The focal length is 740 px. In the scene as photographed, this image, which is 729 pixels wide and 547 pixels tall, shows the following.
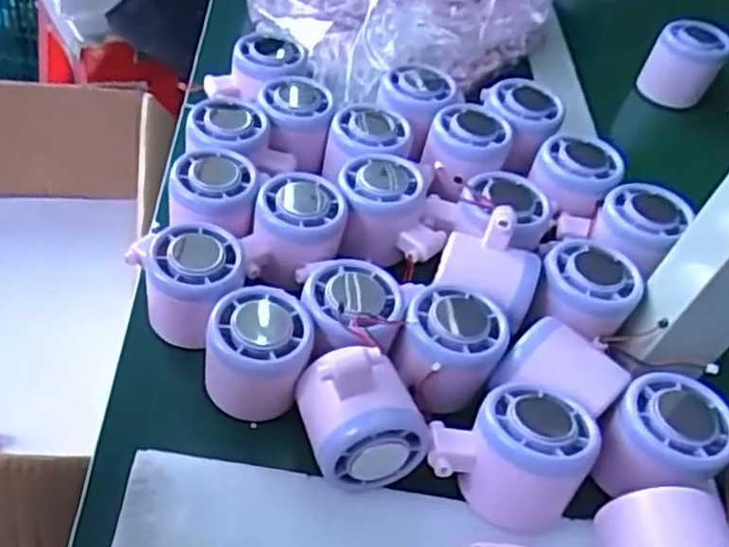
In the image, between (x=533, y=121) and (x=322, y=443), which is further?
(x=533, y=121)

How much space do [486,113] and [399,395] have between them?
0.275m

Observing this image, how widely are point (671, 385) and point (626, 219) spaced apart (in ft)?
0.452

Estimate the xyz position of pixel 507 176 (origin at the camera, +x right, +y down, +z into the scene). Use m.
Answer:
(0.091, -0.063, 0.520)

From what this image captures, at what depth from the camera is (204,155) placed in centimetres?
48.3

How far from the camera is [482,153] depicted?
53.6cm

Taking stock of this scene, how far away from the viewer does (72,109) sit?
73.6 cm

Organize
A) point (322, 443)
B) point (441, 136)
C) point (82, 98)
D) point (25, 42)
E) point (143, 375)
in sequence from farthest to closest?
1. point (25, 42)
2. point (82, 98)
3. point (441, 136)
4. point (143, 375)
5. point (322, 443)

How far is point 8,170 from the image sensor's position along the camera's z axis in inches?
30.89

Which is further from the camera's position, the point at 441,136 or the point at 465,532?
the point at 441,136

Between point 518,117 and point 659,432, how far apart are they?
26.3 cm

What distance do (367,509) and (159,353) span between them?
0.512 feet

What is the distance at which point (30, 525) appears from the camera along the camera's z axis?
0.449 meters

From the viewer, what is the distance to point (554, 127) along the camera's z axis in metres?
0.573

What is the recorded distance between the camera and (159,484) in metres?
0.360

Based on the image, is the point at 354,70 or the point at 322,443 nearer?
the point at 322,443

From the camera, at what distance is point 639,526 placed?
0.368 metres

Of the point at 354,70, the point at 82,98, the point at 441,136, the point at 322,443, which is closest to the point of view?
the point at 322,443

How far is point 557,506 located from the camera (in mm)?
391

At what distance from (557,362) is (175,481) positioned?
209mm

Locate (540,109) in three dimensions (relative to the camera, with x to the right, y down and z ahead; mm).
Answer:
(122, -116, 572)

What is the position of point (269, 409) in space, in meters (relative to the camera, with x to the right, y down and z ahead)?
(-0.052, 0.074, 0.398)

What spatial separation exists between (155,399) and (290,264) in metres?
0.117
